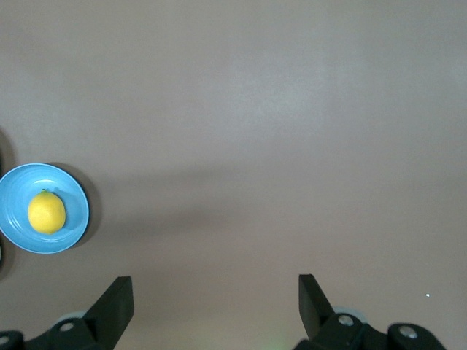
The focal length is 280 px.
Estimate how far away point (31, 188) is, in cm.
60.4
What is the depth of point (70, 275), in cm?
64.9
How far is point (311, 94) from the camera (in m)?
0.589
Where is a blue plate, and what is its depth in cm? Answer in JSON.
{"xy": [75, 211], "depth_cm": 61.0}
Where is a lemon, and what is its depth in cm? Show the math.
Pixel: (47, 213)
Edge pixels: (32, 199), (61, 228)
Size in pixels = √((61 − 32)² + (228 − 199)²) = 41 px
Physical size ≈ 8.0 cm
Distance = focal length × physical size / size in pixels = 280 × 8.0 / 41 = 54.6 cm
